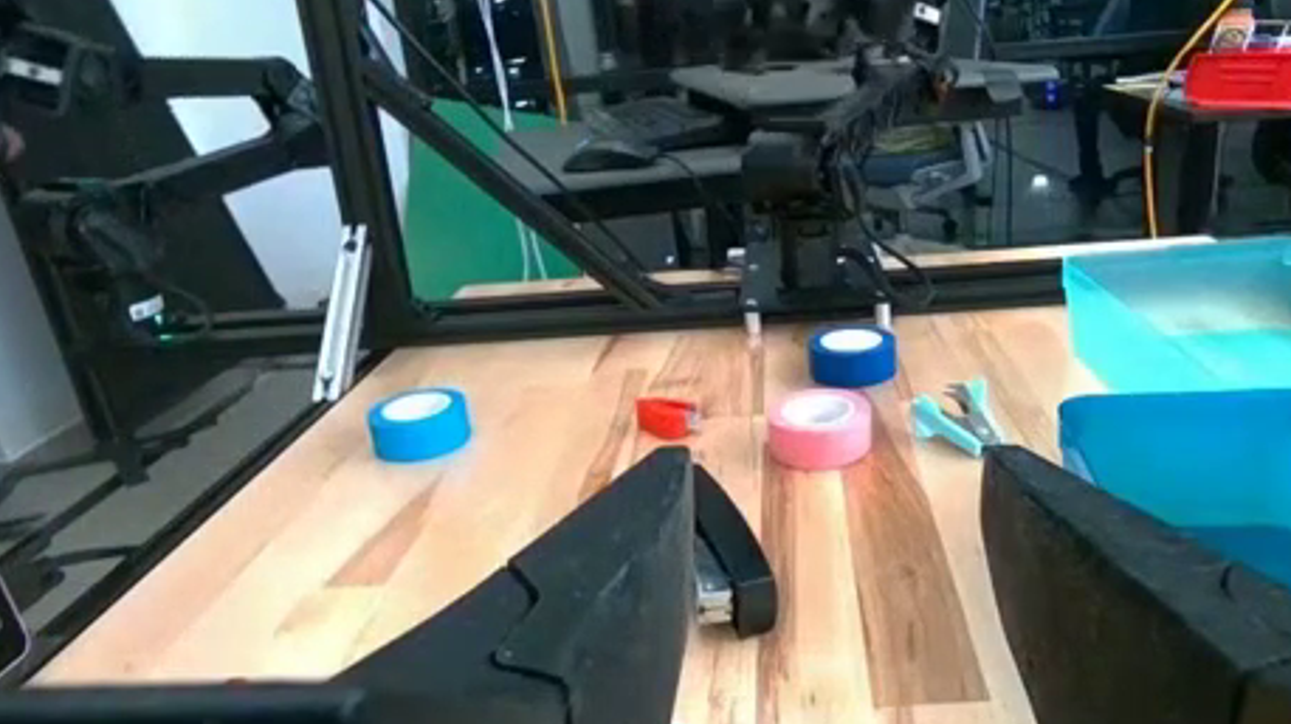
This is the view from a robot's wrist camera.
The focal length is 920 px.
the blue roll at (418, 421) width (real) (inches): 2.3
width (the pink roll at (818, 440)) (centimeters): 5.7
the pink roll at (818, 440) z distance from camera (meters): 0.516
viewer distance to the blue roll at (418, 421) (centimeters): 56.0
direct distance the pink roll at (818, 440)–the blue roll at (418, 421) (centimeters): 24.7
